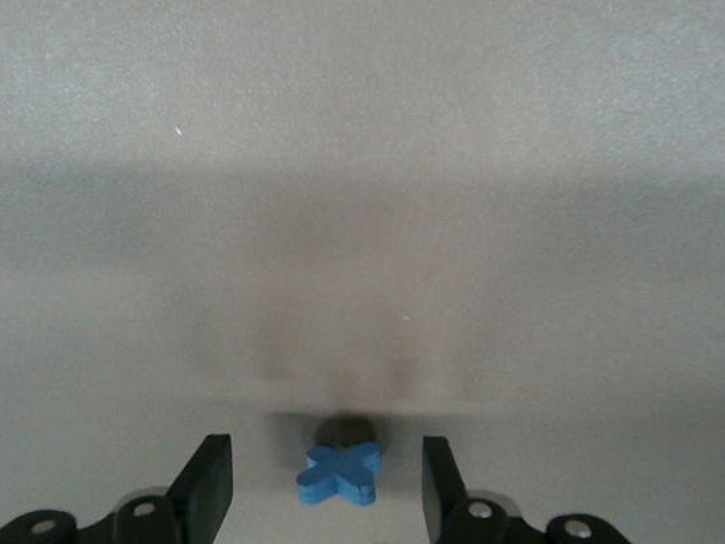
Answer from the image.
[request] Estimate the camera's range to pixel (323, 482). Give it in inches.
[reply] Approx. 6.0 inches.
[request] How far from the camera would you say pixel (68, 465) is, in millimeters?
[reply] Approx. 179 millimeters.
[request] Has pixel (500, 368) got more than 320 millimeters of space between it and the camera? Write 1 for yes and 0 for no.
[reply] 0
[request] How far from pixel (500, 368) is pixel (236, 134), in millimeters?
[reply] Approx. 107 millimeters.
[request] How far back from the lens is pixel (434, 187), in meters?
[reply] Approx. 0.148 meters.
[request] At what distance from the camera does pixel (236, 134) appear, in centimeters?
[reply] Approx. 14.9 centimeters.
